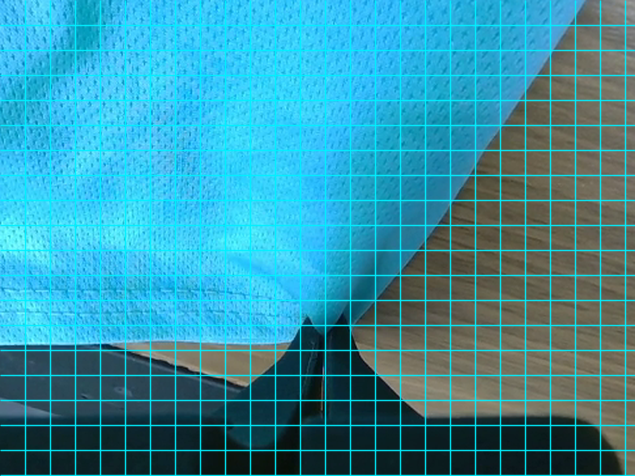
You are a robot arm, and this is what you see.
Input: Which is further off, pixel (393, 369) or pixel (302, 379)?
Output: pixel (393, 369)
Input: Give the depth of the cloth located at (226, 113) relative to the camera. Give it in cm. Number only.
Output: 9.3
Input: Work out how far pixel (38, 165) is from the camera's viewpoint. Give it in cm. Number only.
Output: 10.4
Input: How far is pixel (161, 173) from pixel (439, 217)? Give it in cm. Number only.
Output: 5.7
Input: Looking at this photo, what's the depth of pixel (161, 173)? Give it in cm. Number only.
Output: 10.6
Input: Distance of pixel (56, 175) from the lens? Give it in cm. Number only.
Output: 10.6
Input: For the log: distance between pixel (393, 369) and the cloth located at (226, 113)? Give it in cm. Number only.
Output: 10.6
